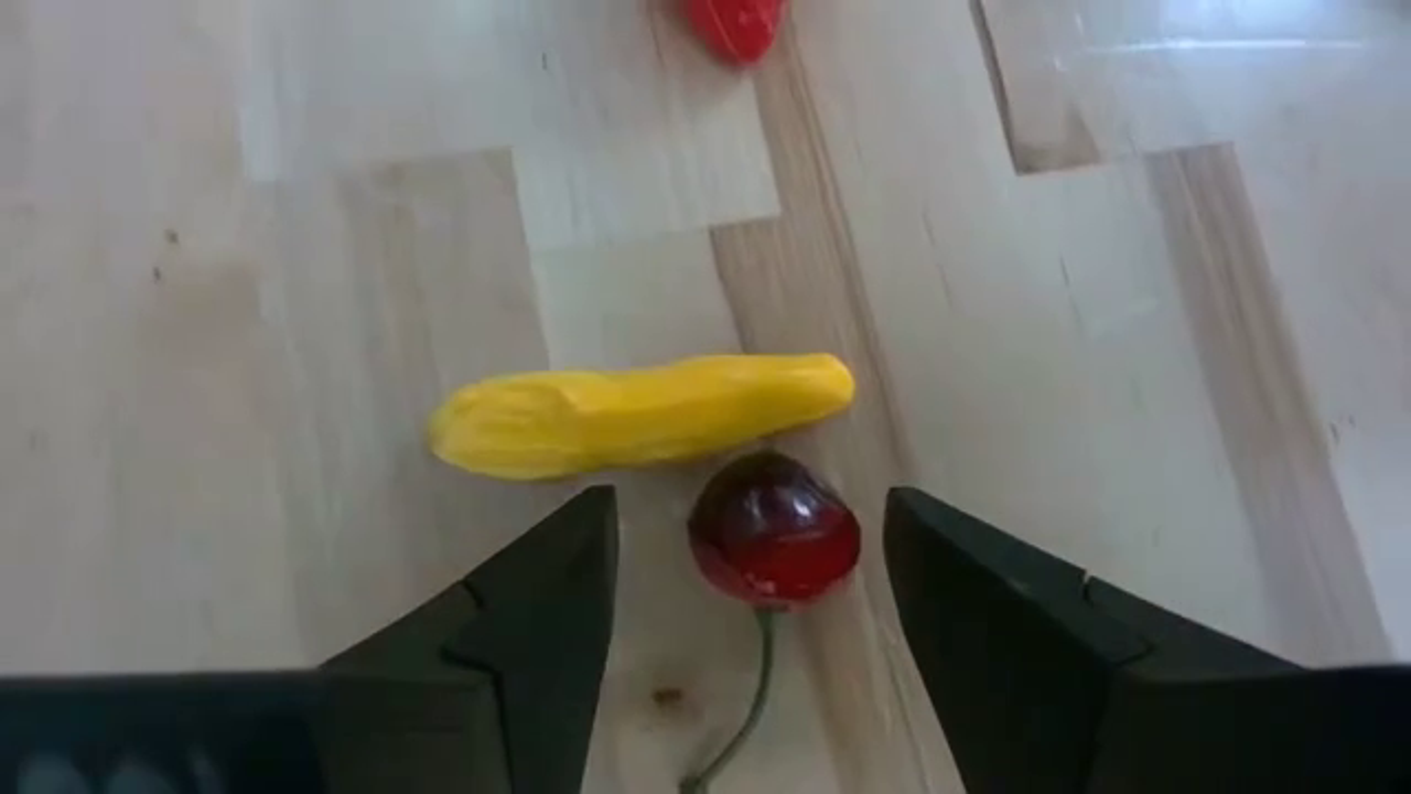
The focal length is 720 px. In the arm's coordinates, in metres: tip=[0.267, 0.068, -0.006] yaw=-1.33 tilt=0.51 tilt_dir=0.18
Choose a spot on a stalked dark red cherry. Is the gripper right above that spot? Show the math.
Stalked dark red cherry: at (777, 539)
Going straight down, the gripper lands at: (770, 516)
Gap right in the image ≈ 0.000 m
Gap up in the image ≈ -0.003 m
Image right, in the arm's axes = (cos(yaw), sin(yaw)) = (cos(-1.33), sin(-1.33)) = (0.238, -0.971)
Image up, in the arm's axes = (-sin(yaw), cos(yaw)) = (0.971, 0.238)
Move = gap right × image right + gap up × image up = 0.000 × (0.238, -0.971) + (-0.003) × (0.971, 0.238) = (-0.003, -0.001) m
Goal = tip + move = (0.267, 0.068) + (-0.003, -0.001) = (0.264, 0.067) m
Distance to move = √((-0.003)² + (-0.001)²) = 0.003 m
Lined up (within 0.02 m)? 0.003 < 0.02, so yes
